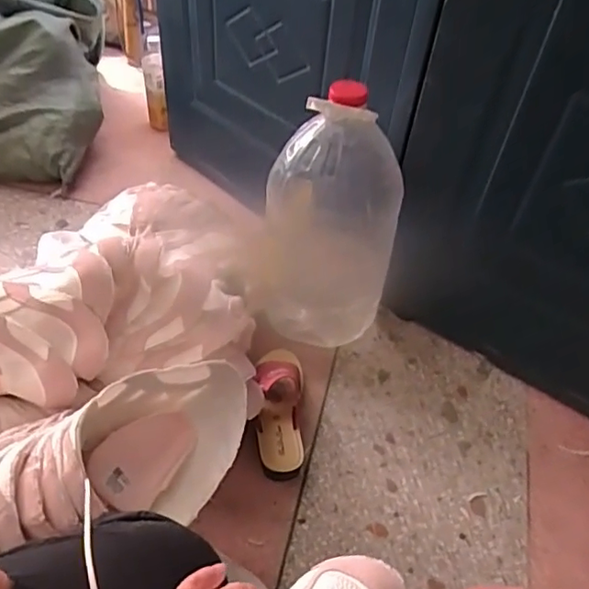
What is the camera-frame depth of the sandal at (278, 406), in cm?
87.0
